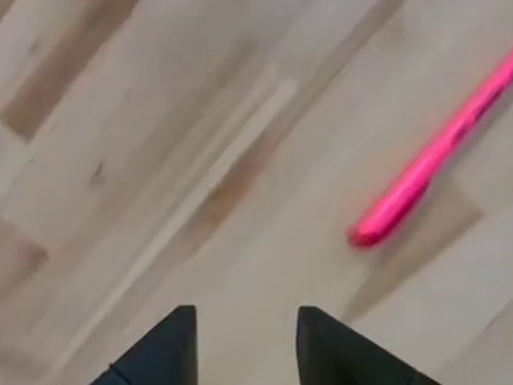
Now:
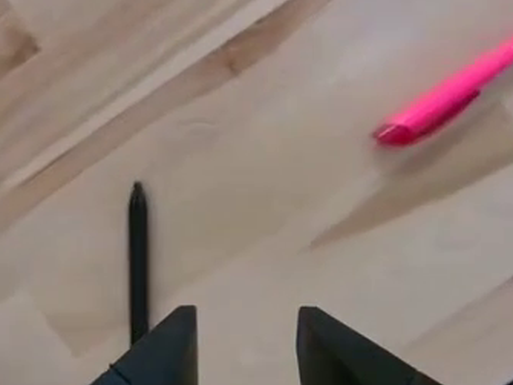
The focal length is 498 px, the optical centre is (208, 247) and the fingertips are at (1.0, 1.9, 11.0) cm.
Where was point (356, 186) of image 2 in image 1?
[346, 281]
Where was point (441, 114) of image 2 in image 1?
[403, 206]
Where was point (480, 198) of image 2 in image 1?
[451, 261]
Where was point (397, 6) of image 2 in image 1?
[341, 127]
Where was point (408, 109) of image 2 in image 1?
[374, 210]
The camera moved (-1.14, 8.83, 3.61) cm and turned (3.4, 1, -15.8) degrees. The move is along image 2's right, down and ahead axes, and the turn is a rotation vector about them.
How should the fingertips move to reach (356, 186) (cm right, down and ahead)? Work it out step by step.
Match in image 1: (346, 281)
Lens distortion: small
Corrected for the turn = (346, 281) rotated by (-3.4, -1, 15.8) degrees = (319, 346)
Disparity in y = 346 − 186 = 160 px
Pixels from centre = 346 − 247 = 99 px
Depth = (focal length × move down − pixels from centre × move ahead) ÷ disparity = (498 × 8.83 − 99 × 3.61) ÷ 160 = (4397.34 − 357.39) ÷ 160 = 4039.95 ÷ 160 = 25.2 cm
Right of the camera = (x − centre x) × depth ÷ focal length = (356 − 208) × 25.2 ÷ 498 = 7.5 cm
Down from the camera = (y − centre y) × depth ÷ focal length = (186 − 247) × 25.2 ÷ 498 = -3.1 cm
From the fingertips = (right, down, depth) − fingertips = (7.5, -3.1, 25.2) − (1.0, 1.9, 11.0) = (6.5, -5.0, 14.2) cm
If I closed now, would that point be between the fingertips? no
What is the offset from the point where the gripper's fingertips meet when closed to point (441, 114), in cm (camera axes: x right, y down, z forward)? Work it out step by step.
Match in image 1: (403, 206)
Lens distortion: small
Corrected for the turn = (403, 206) rotated by (-3.4, -1, 15.8) degrees = (393, 288)
Disparity in y = 288 − 114 = 174 px
Pixels from centre = 288 − 247 = 41 px
Depth = (focal length × move down − pixels from centre × move ahead) ÷ disparity = (498 × 8.83 − 41 × 3.61) ÷ 174 = (4397.34 − 148.01) ÷ 174 = 4249.33 ÷ 174 = 24.4 cm
Right of the camera = (x − centre x) × depth ÷ focal length = (441 − 208) × 24.4 ÷ 498 = 11.4 cm
Down from the camera = (y − centre y) × depth ÷ focal length = (114 − 247) × 24.4 ÷ 498 = -6.5 cm
From the fingertips = (right, down, depth) − fingertips = (11.4, -6.5, 24.4) − (1.0, 1.9, 11.0) = (10.4, -8.4, 13.4) cm
If I closed now, would that point be between the fingertips? no
